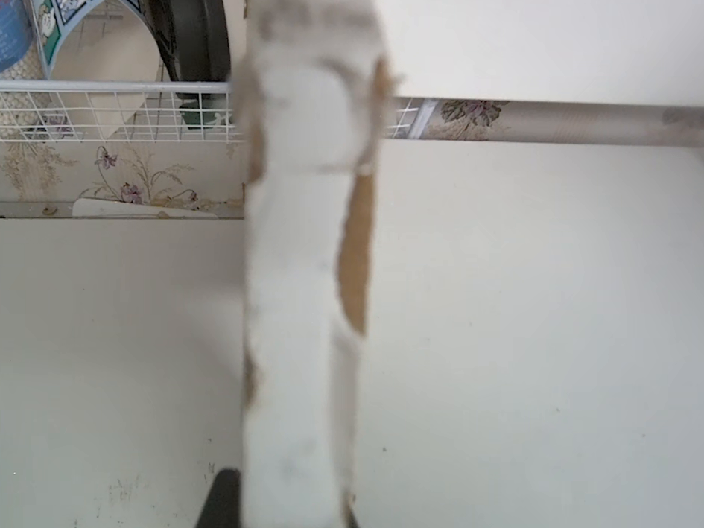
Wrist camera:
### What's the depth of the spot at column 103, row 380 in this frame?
14.8 in

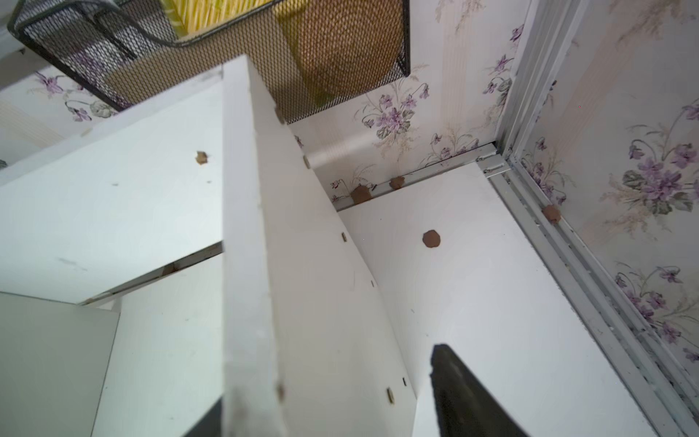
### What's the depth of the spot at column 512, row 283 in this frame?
14.3 in

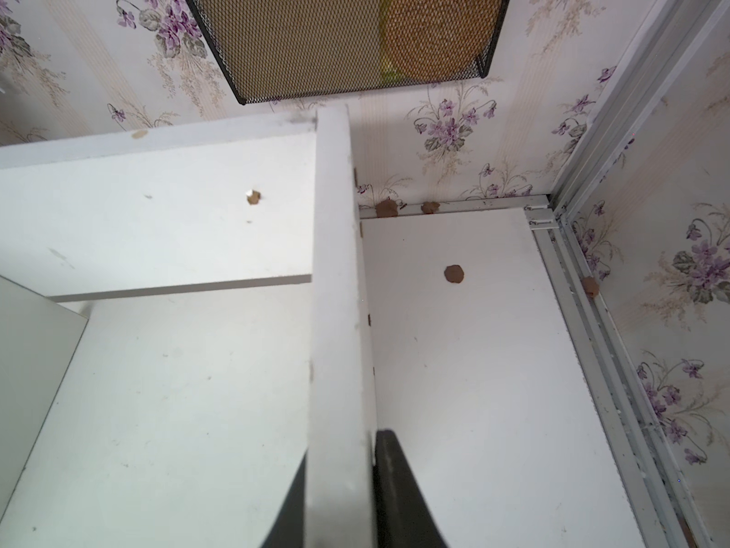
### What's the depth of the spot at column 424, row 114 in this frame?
17.6 in

